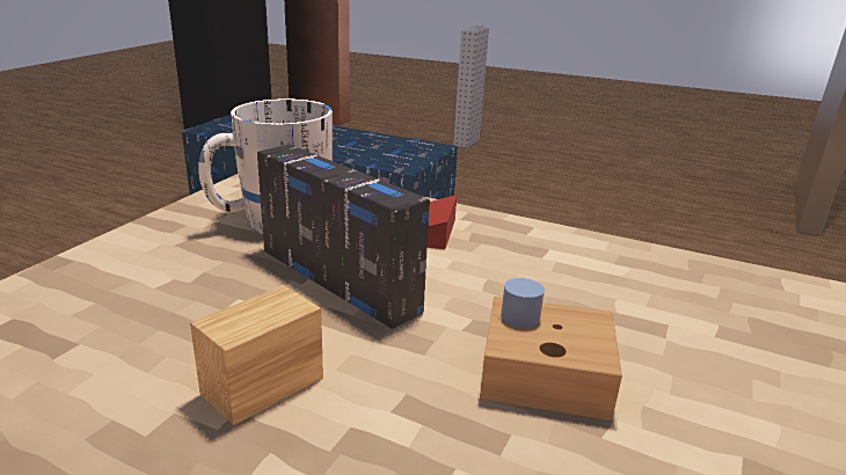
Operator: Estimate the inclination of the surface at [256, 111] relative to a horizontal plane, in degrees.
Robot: Approx. 90 deg
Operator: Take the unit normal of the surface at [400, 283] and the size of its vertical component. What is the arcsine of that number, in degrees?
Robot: Approx. 0 deg
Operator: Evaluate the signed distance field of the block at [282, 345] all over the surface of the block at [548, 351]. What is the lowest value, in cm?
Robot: Approx. 9 centimetres
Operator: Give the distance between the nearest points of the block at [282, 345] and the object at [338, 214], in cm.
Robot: Approx. 7 centimetres
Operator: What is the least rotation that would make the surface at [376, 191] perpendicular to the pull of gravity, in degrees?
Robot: Approx. 0 deg
